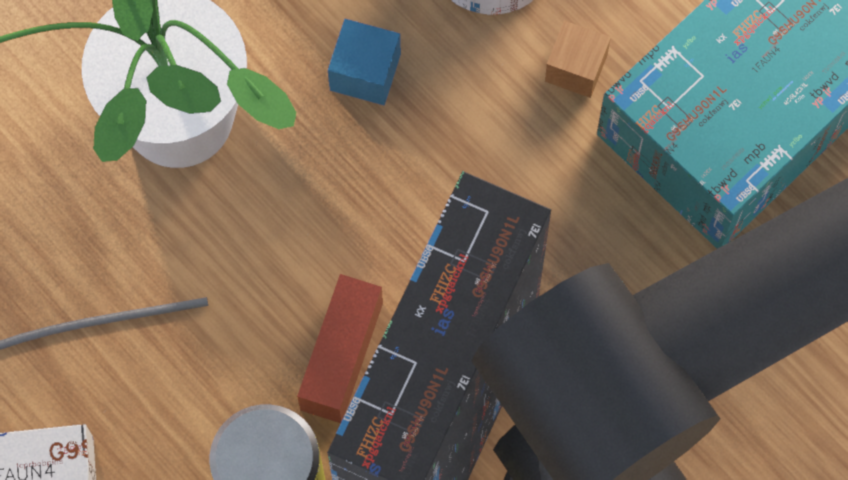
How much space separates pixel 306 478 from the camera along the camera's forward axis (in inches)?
58.40

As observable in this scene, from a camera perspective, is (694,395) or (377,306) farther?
(377,306)

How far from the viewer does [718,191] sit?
158.1 cm

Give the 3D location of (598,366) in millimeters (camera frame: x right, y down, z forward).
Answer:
(82, 60, 1176)

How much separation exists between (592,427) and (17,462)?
52.5 cm

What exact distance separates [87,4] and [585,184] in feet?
1.19

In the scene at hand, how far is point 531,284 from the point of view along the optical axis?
1.44m

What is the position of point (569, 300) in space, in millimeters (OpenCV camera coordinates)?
(69, 29, 1185)

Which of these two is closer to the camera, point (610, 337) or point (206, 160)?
point (610, 337)

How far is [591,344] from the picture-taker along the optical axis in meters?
1.18

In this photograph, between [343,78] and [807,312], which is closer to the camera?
[807,312]

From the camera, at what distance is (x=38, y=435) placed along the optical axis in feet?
5.17

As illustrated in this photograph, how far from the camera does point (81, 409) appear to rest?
63.84 inches

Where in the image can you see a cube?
(364, 61)

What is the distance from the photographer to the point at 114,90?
1.59 metres

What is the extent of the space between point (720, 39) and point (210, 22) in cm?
32.9

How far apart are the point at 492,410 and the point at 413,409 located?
0.766 feet

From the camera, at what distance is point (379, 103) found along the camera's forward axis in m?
1.68
